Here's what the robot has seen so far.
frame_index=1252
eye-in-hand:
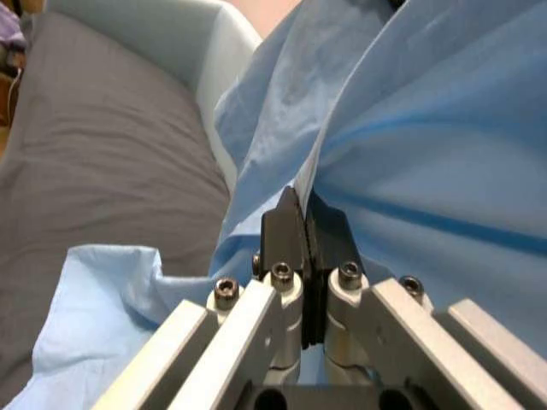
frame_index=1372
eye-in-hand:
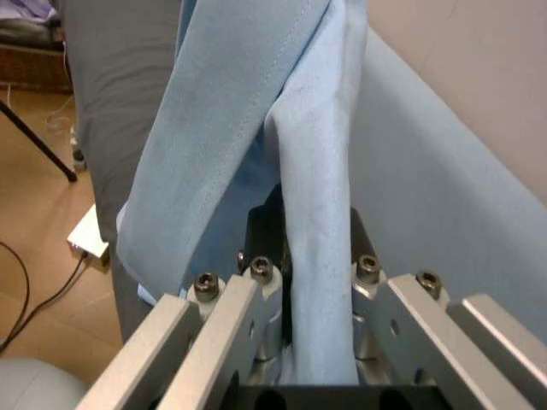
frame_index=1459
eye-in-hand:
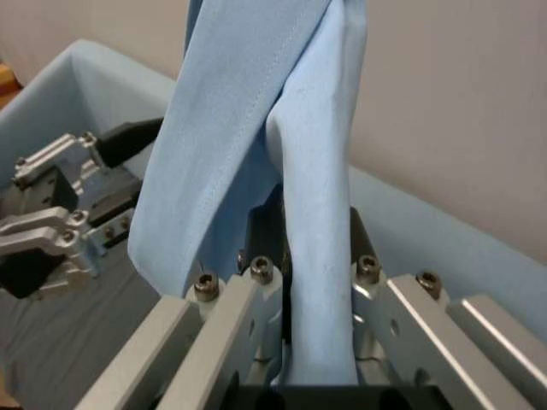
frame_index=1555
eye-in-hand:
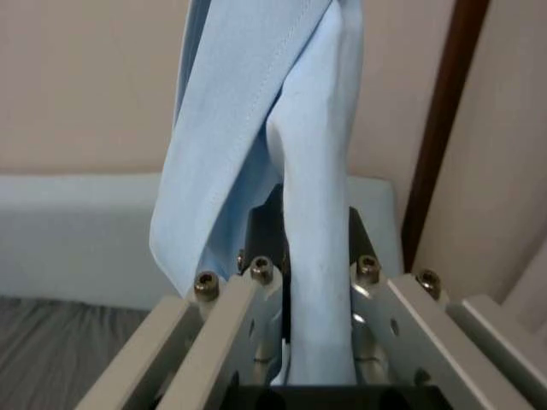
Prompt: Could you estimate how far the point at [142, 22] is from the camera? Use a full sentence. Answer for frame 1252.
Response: The depth of the point at [142, 22] is 47.2 in.

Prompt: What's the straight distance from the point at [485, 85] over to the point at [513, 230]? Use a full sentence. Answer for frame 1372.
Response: The actual distance between the point at [485, 85] and the point at [513, 230] is close to 9.1 in.

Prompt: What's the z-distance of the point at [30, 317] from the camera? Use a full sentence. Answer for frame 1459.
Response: The depth of the point at [30, 317] is 32.9 in.

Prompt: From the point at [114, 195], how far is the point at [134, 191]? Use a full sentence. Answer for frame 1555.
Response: The real-world distance between the point at [114, 195] and the point at [134, 191] is approximately 2.6 in.

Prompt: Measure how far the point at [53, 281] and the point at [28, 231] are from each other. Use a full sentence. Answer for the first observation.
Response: The straight-line distance between the point at [53, 281] and the point at [28, 231] is 4.6 in.

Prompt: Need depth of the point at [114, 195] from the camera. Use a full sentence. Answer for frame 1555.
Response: From the look of it, the point at [114, 195] is 32.4 in from the camera.

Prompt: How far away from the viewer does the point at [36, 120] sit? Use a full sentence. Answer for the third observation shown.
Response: The point at [36, 120] is at a depth of 48.7 in.

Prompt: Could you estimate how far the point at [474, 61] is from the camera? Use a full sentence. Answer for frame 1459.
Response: The camera is separated from the point at [474, 61] by 18.0 in.

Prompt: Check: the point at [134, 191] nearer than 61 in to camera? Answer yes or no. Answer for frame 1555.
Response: Yes.

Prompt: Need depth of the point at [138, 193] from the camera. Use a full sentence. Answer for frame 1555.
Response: The picture puts the point at [138, 193] at a depth of 32.0 in.

